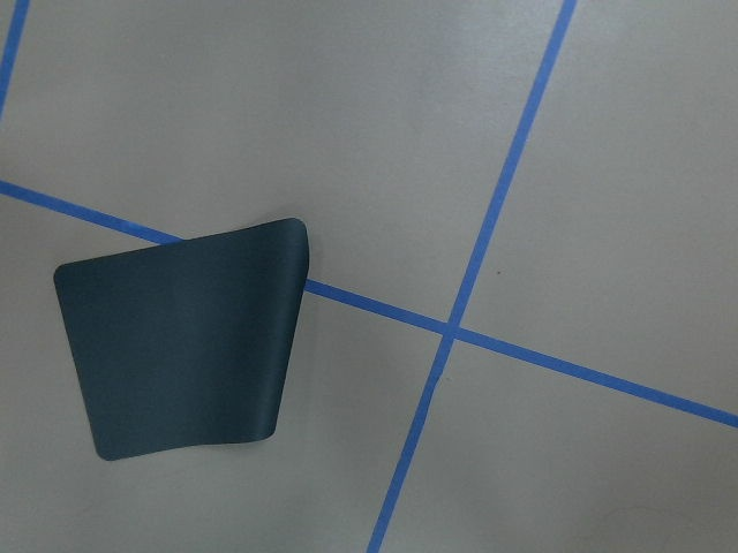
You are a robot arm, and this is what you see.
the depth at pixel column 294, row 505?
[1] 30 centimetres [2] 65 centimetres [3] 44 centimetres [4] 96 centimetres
[3]
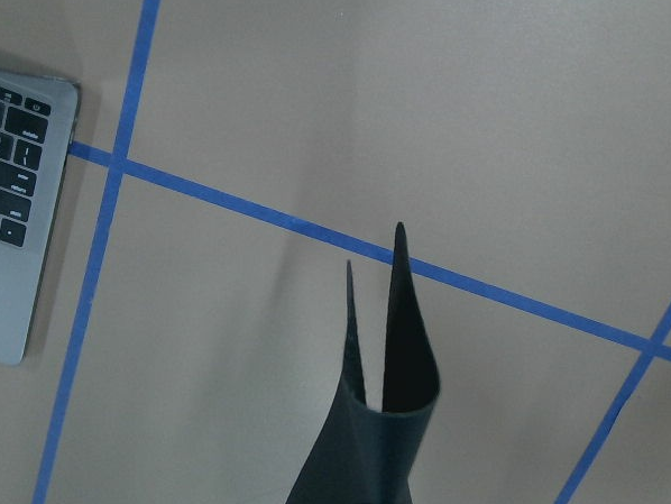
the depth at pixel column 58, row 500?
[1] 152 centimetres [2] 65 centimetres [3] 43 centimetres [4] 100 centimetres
[3]
